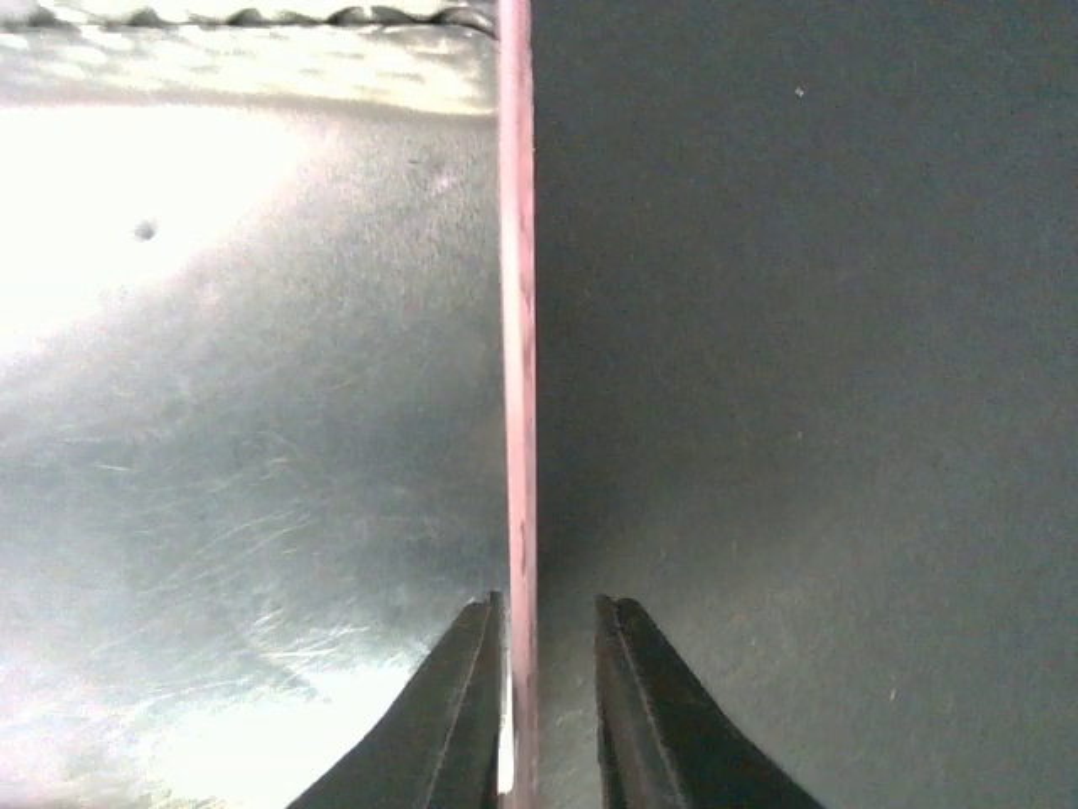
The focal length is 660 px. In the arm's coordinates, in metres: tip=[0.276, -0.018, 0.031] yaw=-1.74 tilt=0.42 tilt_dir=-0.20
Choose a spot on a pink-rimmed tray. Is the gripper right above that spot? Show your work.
Pink-rimmed tray: pixel (516, 337)
Where the gripper would land: (548, 584)
Error right in the picture: about -0.006 m
Error up in the picture: about 0.045 m
Picture right, in the arm's axes = (cos(yaw), sin(yaw)) = (cos(-1.74), sin(-1.74)) = (-0.168, -0.986)
Picture up, in the arm's axes = (-sin(yaw), cos(yaw)) = (0.986, -0.168)
Move = error right * picture right + error up * picture up = -0.006 * (-0.168, -0.986) + 0.045 * (0.986, -0.168) = (0.045, -0.002) m
Target = tip + move = (0.276, -0.018) + (0.045, -0.002) = (0.321, -0.020) m
Distance to move = sqrt(0.045^2 + (-0.002)^2) = 0.045 m
Lined up (within 0.02 m)? 0.045 >= 0.02, so no
